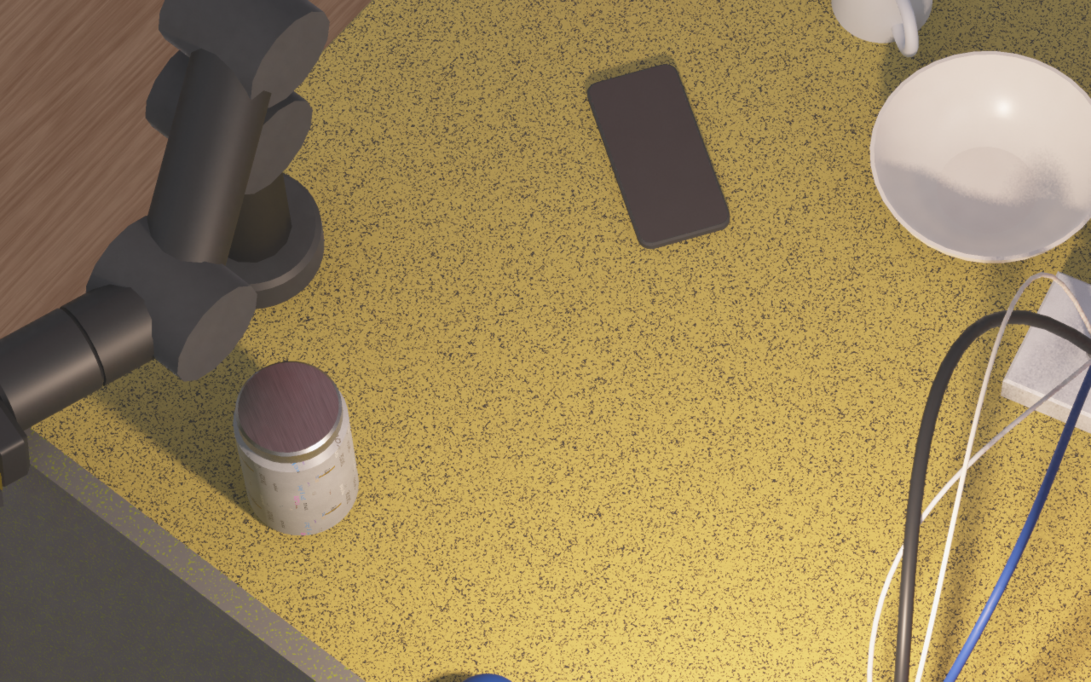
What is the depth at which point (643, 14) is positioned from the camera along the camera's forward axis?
10.596 ft

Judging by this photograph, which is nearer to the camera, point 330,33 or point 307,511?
point 307,511

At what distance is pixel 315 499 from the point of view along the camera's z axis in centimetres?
298.6

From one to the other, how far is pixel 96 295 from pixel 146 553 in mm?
178

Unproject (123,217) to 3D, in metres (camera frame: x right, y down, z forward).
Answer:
(-0.408, -0.119, 4.151)

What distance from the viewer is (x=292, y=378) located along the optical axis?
2.951 meters

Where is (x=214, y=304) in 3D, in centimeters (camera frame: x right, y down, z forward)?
(-22.0, -2.4, 285.2)

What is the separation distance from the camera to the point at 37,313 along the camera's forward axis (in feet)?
13.470

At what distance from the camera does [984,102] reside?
124.45 inches

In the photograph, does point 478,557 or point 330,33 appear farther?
point 330,33

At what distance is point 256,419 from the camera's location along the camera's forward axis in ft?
9.637

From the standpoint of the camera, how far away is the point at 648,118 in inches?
125.11

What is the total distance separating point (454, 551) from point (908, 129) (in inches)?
18.22

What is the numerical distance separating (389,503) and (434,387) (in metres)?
0.097

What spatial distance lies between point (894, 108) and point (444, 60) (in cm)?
34.3

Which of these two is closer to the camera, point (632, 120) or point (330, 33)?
point (632, 120)

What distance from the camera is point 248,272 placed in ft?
10.163
